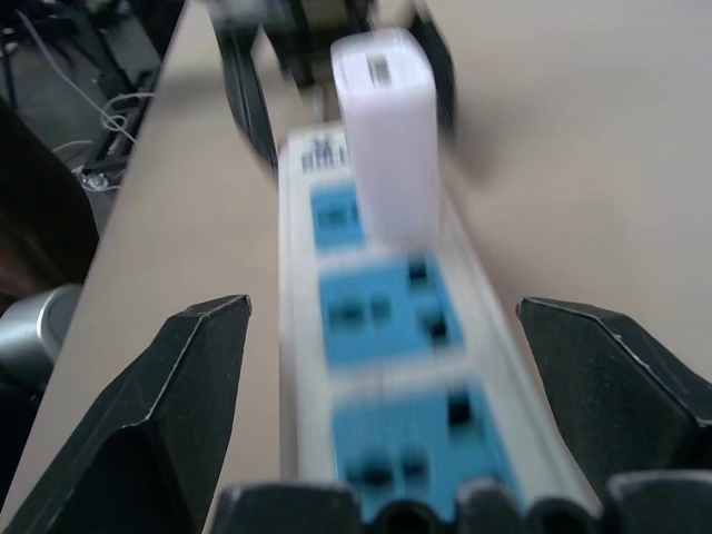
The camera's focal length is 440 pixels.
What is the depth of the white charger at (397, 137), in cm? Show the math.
Real span: about 2.3 cm
Edges: (348, 147), (437, 130)
Apparent span = sqrt((437 - 348)^2 + (147 - 130)^2) = 91 px
Depth = focal length * real span / apparent span = 440 * 2.3 / 91 = 11.1 cm
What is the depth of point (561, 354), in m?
0.09
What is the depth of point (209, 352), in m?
0.08
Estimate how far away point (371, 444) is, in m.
0.09
